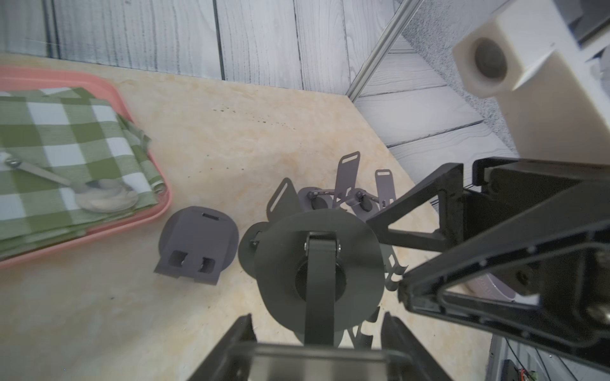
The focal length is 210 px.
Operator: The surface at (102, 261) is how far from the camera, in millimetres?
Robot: 198 mm
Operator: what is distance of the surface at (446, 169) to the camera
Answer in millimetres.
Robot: 143 mm
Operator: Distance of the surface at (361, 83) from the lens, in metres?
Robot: 0.699 m
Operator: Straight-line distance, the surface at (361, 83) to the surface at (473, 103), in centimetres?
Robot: 31.9 cm
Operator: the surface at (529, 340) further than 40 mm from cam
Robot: yes
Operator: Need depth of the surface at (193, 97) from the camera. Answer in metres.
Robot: 0.364 m
